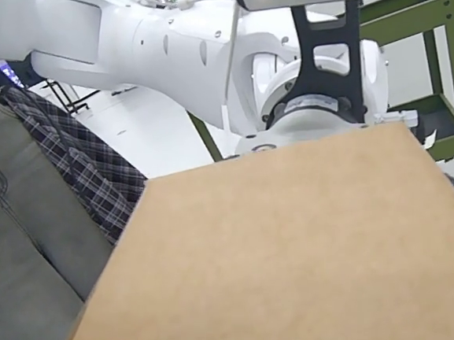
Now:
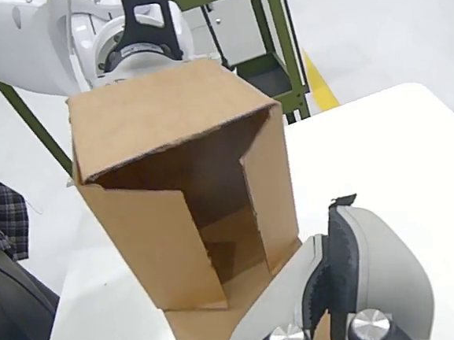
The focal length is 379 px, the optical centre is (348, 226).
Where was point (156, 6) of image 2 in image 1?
[343, 47]
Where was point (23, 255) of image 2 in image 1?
hidden
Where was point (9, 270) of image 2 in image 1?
hidden
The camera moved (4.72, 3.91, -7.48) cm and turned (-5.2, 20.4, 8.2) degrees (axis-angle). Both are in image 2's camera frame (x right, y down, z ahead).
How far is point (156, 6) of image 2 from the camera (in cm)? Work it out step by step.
Same point in image 1: (343, 47)
Lens distortion: too large to triangulate
Depth: about 28.8 cm
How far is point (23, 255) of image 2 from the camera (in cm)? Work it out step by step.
Same point in image 1: hidden, so can't triangulate
Depth: about 71.5 cm
